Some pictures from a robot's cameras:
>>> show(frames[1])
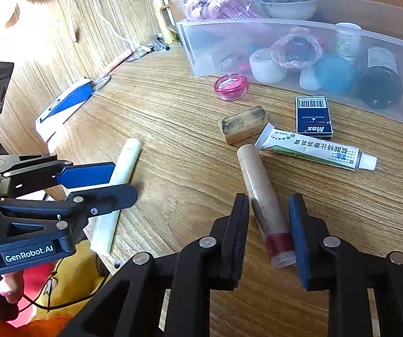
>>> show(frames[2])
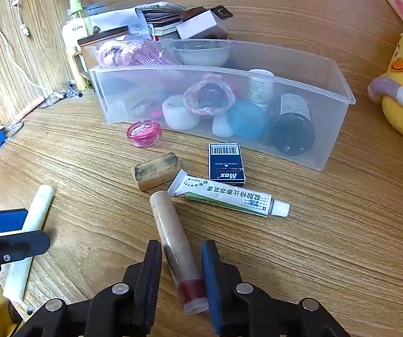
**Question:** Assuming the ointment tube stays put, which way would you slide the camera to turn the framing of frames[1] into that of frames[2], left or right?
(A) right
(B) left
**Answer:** (A)

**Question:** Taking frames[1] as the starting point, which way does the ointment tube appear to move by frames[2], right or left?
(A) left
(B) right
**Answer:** (A)

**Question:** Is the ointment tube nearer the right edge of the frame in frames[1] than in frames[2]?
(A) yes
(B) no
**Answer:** (A)

